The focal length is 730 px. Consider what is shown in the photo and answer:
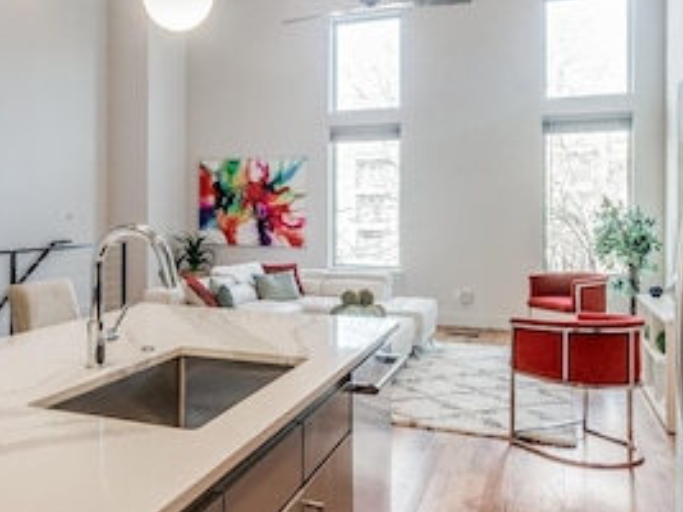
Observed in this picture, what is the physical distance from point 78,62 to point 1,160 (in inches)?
53.7

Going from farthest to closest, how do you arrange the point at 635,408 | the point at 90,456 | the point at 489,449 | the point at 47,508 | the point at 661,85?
the point at 661,85 > the point at 635,408 > the point at 489,449 > the point at 90,456 > the point at 47,508

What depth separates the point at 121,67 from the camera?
7.06 m

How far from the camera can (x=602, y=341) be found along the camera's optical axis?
3.91 metres

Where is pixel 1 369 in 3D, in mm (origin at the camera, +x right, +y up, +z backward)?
(-860, -287, -1731)

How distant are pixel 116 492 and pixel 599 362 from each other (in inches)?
129

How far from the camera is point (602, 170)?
7.16 meters

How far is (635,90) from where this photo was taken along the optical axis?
694 centimetres

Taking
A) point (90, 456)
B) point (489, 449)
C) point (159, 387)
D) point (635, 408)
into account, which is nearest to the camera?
point (90, 456)

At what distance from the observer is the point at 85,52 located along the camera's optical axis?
6.71 metres

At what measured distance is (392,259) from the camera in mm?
7681

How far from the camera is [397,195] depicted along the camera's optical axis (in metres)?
7.61

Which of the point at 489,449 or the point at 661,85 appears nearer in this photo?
the point at 489,449

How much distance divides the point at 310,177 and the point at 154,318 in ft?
17.3

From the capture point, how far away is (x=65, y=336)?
7.19 ft

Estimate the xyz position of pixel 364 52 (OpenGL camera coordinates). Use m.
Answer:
(0.19, 2.12, -7.62)

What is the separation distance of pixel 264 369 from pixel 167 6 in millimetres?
1435

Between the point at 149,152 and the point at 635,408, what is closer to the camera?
the point at 635,408

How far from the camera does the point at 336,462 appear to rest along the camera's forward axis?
1.93m

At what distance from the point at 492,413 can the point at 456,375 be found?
0.89m

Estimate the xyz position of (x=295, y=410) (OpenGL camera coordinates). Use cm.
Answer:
(-11, -31, -152)

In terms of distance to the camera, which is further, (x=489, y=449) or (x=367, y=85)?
(x=367, y=85)

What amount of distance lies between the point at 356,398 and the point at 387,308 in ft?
13.0
